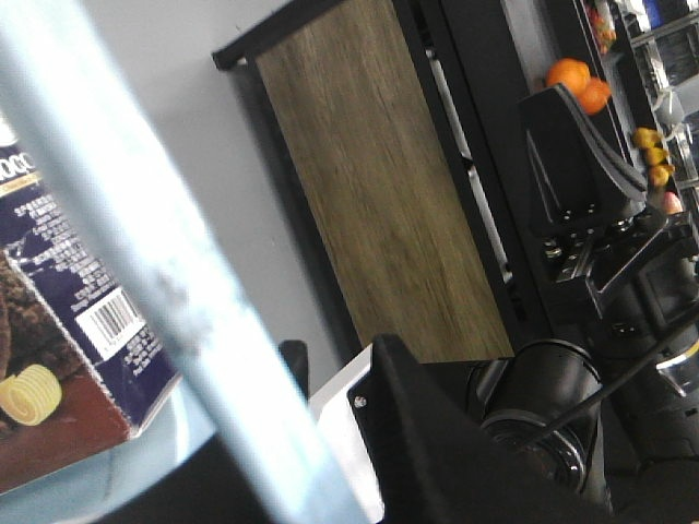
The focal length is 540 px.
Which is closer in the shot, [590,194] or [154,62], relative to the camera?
[590,194]

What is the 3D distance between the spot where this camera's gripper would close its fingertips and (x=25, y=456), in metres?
0.148

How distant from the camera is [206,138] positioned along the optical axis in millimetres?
1182

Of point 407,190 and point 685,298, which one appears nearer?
point 685,298

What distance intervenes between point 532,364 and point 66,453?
10.78 inches

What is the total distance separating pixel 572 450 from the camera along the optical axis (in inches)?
12.99

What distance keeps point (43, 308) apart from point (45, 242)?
0.073ft

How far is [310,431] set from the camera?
64 mm

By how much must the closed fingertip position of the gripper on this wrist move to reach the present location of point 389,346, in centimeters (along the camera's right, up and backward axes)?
(1.0, 0.9, 1.6)

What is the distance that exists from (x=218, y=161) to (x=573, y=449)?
1.015m

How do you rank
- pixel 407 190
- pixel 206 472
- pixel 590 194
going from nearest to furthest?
pixel 206 472 < pixel 590 194 < pixel 407 190

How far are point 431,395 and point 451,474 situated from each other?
2.2 centimetres

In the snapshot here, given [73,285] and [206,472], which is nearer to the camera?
[206,472]

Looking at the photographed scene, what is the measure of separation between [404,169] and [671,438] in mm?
736

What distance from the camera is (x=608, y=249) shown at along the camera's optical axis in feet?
0.873

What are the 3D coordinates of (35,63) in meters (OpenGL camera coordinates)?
(-0.026, 0.015, -0.046)

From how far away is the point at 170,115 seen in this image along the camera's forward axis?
111.7cm

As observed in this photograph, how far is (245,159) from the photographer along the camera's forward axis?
1.269m

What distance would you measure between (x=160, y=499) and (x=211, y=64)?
129.2 centimetres

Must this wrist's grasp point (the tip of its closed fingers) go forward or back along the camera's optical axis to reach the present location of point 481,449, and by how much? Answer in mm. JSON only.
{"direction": "back", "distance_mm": 51}

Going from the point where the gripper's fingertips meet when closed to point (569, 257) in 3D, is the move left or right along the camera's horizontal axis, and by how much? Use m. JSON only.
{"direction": "right", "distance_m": 0.116}

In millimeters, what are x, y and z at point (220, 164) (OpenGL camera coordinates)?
(-257, 162, -1196)

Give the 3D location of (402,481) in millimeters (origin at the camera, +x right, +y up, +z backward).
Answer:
(9, -32, -70)

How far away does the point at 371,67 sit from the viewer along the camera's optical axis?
1.046m

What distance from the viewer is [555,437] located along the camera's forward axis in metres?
0.340

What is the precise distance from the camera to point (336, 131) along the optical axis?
1054 millimetres

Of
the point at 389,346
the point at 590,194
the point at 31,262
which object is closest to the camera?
the point at 389,346
